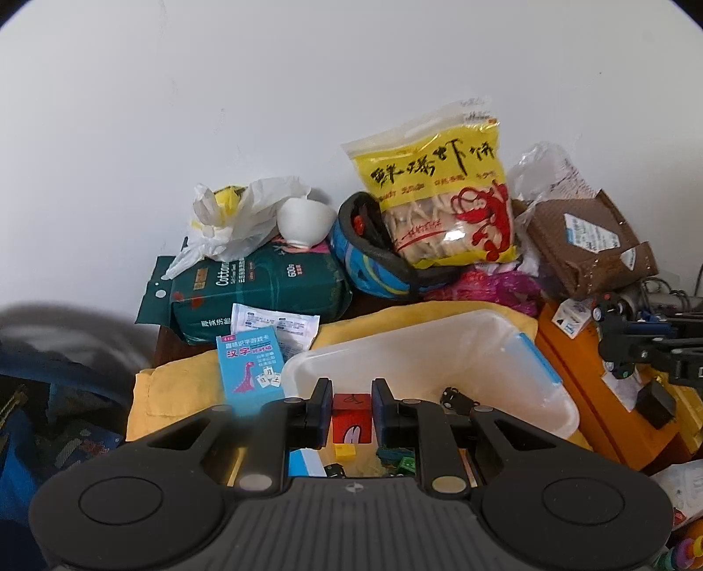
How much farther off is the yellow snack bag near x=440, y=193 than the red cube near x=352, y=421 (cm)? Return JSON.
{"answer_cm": 36.0}
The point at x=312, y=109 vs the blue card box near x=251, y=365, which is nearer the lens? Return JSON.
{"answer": "blue card box near x=251, y=365"}
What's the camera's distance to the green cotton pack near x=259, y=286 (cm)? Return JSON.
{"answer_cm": 46.3}
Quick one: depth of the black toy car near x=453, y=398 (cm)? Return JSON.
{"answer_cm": 42.8}
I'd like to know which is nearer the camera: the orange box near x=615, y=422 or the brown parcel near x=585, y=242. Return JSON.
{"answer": "orange box"}
